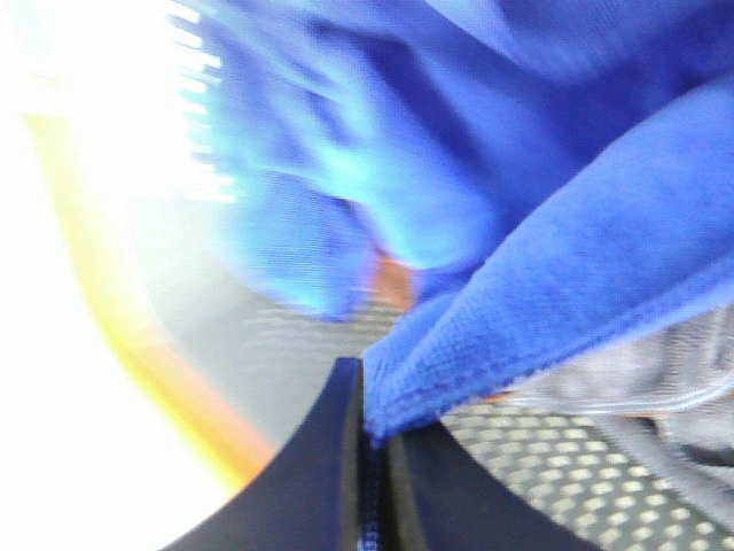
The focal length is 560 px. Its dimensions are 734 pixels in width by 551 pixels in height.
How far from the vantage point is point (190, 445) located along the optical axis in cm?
28.6

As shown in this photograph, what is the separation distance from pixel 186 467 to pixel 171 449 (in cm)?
1.3

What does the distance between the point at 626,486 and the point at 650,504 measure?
0.012 m

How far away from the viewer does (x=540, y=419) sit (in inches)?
11.72

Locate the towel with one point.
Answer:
[551, 288]

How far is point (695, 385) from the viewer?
236mm

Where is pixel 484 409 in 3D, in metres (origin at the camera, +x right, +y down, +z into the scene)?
(0.063, 0.084, 0.301)

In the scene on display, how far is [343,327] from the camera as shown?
1.107 feet

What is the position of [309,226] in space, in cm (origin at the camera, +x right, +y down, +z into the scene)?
(-3.1, -1.3, 31.1)

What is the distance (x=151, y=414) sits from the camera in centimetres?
29.7

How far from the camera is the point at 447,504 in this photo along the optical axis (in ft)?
0.221

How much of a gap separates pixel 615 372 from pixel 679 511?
71mm

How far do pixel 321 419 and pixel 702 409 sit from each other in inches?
8.66

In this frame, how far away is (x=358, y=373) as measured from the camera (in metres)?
0.107

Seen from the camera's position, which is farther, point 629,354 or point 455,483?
point 629,354

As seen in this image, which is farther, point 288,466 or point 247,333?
point 247,333

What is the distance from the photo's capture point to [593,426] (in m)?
0.294
